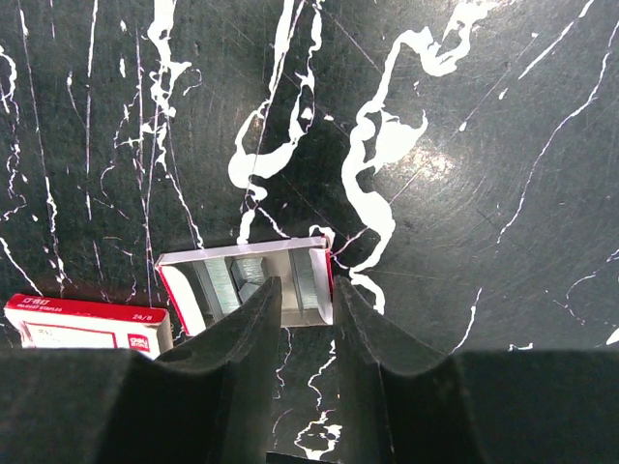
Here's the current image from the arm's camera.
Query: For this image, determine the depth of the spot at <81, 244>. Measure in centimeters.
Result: Roughly 15.5 cm from the viewpoint.
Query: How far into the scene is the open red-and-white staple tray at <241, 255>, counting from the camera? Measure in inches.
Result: About 5.9 in from the camera.
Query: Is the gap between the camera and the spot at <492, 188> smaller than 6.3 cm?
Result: Nope.
